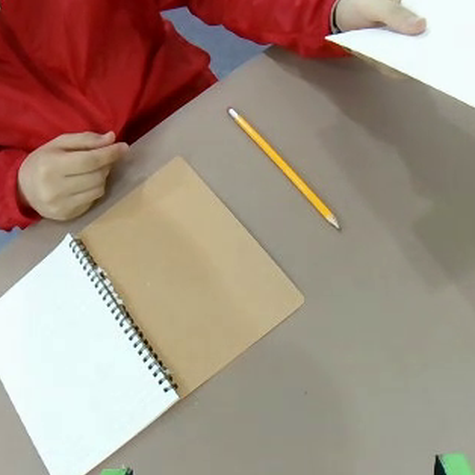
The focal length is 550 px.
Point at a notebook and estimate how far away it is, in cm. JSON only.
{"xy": [145, 304], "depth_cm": 49.7}
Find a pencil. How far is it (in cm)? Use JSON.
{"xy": [283, 165], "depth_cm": 50.0}
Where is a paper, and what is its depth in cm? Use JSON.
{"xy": [80, 388], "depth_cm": 48.4}
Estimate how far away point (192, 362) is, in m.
0.47
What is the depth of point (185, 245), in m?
0.51
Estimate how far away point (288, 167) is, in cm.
50.1
